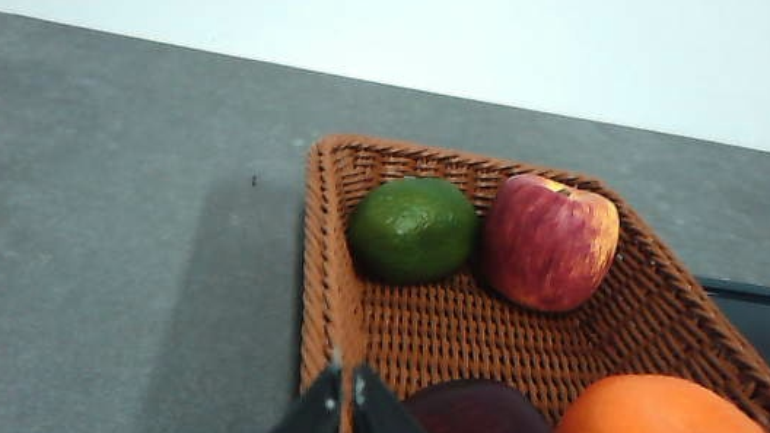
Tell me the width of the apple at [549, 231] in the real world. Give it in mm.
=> About 68 mm
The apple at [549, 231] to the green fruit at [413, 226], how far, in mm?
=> About 69 mm
